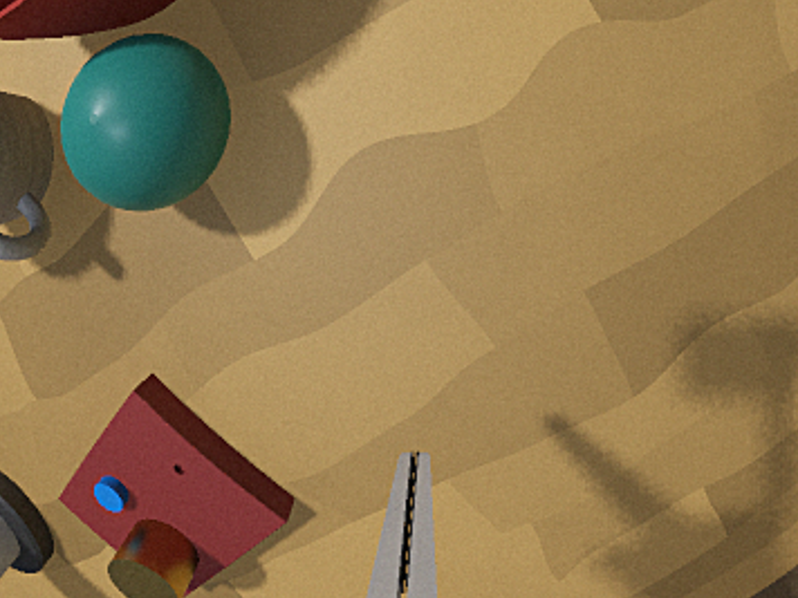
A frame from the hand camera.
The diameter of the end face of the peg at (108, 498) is 1.8 cm.
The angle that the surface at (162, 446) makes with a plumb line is 90 deg.
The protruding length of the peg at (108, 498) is 0.8 cm.
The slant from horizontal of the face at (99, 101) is 9 deg.
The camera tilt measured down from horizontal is 73 deg.
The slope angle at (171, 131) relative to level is 49 deg.
